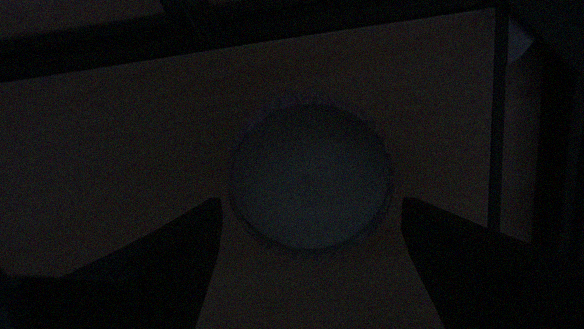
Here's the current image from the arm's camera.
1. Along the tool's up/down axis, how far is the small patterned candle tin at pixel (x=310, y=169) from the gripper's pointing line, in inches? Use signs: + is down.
-0.5
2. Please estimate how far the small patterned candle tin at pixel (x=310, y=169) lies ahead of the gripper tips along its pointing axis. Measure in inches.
0.4
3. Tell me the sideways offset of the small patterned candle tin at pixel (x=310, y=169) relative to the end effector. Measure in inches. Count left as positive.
0.1
